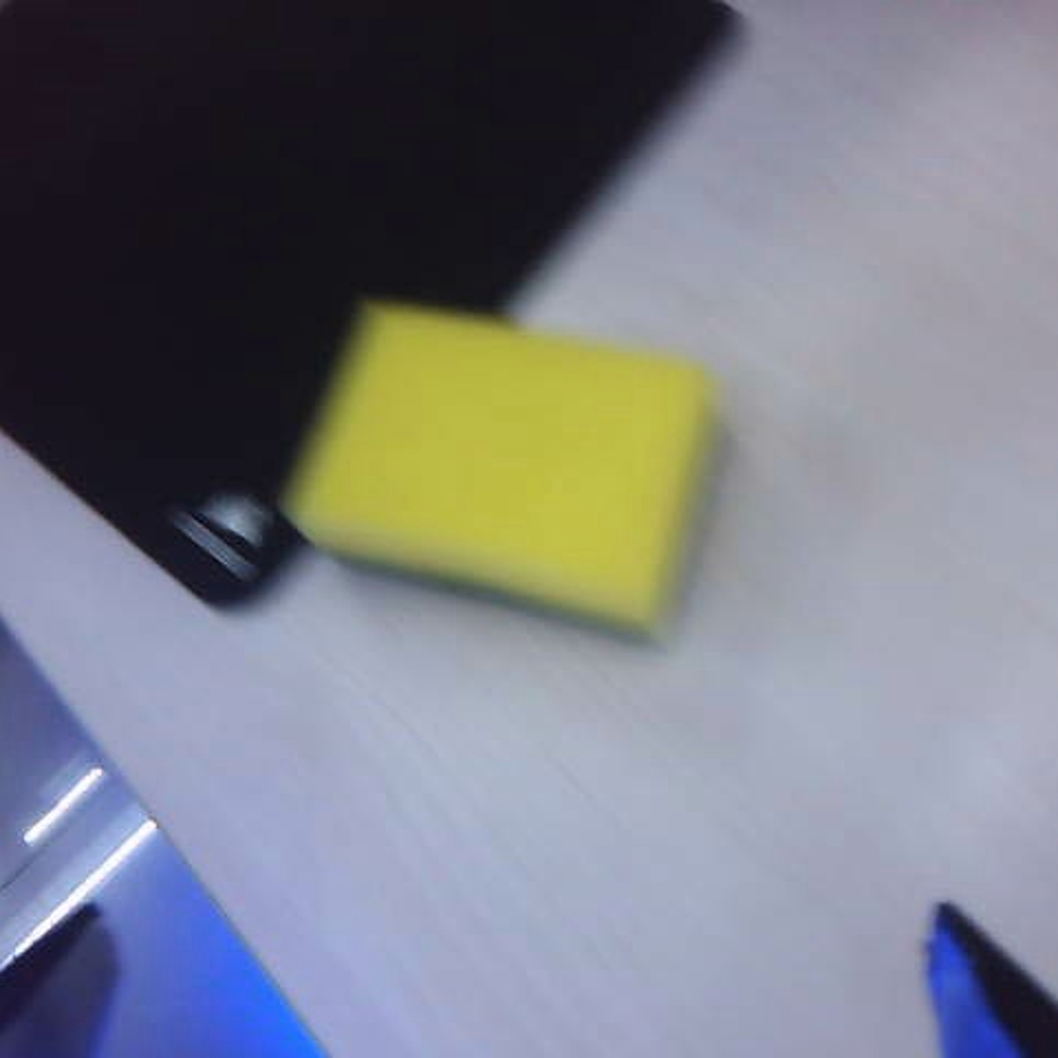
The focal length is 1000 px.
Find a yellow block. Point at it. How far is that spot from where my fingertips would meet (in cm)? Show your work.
Where the fingertips would meet: at (516, 916), depth ≈ 9.6 cm
Yellow block: at (512, 463), depth ≈ 25.7 cm
Ahead = object depth − fingertip depth = 25.7 − 9.6 = 16.1 cm
Right of the fingertips ≈ -1.6 cm
Down from the fingertips ≈ -5.3 cm
Straight-line distance = √(ahead² + right² + down²) = √(16.1² + (-1.6)² + (-5.3)²) = 17.0 cm
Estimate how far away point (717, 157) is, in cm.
33.3
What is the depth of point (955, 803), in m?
0.232
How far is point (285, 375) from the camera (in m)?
0.324
